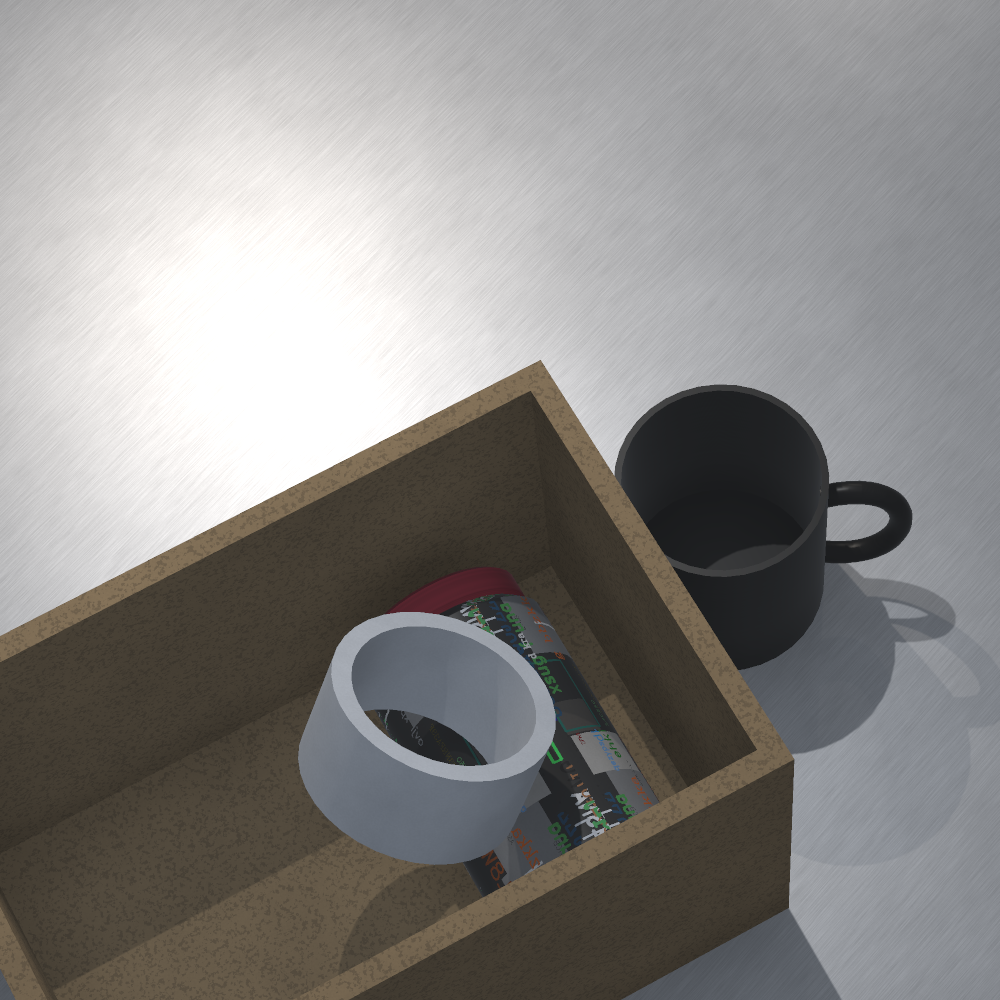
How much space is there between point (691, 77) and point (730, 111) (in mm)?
27

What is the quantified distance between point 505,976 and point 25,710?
8.80 inches

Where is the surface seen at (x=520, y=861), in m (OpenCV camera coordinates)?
(0.008, 0.146, 1.381)

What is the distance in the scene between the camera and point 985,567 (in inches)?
59.48

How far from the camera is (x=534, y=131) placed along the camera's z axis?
1.63m

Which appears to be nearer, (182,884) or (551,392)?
(551,392)

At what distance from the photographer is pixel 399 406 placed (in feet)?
5.13

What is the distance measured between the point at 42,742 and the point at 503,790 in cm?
21.1

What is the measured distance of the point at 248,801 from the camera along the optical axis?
4.858 feet

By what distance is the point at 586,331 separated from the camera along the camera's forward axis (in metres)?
1.58

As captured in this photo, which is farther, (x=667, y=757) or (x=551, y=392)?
(x=667, y=757)

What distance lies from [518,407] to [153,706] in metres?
0.20

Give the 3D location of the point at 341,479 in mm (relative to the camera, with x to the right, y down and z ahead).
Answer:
(-63, -8, 1359)

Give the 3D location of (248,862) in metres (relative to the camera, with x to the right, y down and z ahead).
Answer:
(-0.108, 0.156, 1.468)

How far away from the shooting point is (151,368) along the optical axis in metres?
1.58

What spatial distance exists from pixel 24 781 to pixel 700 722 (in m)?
0.29

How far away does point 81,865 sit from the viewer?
1.47 meters

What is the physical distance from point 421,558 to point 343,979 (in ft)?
0.78

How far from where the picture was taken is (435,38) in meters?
1.65

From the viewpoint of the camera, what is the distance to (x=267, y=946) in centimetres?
145.1

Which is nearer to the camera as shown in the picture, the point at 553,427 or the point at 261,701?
the point at 553,427
